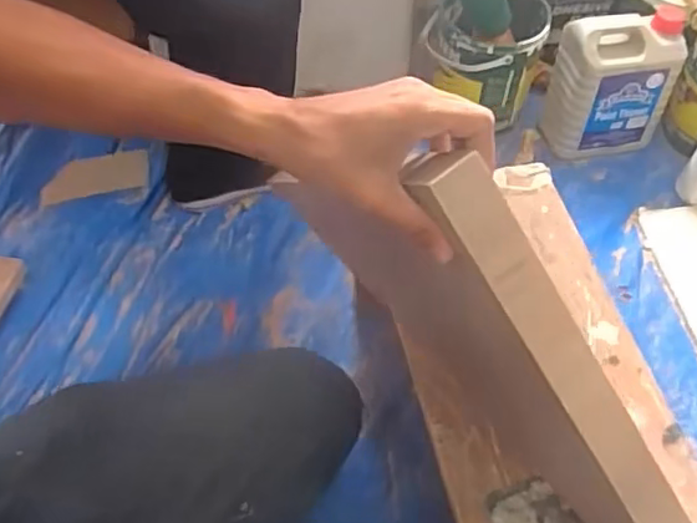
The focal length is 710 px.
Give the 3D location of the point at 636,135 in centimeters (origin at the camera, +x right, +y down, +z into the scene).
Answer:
(46.6, -20.5, 109.3)

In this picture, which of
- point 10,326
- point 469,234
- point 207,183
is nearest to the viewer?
point 469,234

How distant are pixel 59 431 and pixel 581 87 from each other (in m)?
0.81

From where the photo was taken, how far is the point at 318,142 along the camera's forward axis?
423 millimetres

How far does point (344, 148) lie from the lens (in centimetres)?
42.1

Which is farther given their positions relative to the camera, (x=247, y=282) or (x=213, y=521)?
(x=247, y=282)

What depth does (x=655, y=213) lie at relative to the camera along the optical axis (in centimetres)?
104.5

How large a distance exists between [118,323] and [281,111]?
626 millimetres

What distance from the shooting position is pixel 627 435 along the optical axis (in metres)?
0.46

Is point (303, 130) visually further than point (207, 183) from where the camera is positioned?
No

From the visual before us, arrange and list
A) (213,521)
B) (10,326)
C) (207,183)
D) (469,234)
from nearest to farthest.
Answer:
(469,234)
(213,521)
(10,326)
(207,183)

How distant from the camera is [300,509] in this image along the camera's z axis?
633 mm

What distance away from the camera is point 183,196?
1.07m

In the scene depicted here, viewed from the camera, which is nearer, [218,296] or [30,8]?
[30,8]

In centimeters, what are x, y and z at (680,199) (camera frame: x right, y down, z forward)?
(52.6, -9.8, 107.3)

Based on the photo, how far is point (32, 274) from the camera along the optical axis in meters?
1.00

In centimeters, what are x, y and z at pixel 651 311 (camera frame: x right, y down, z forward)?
(42.5, 7.0, 96.4)

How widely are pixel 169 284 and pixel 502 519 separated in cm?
57.6

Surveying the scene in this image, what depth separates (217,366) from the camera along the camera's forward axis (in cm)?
67.9

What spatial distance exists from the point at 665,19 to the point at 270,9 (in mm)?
587

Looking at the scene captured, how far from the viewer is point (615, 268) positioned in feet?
3.30

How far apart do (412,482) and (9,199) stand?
70.2cm

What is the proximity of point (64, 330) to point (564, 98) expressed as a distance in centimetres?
77.1
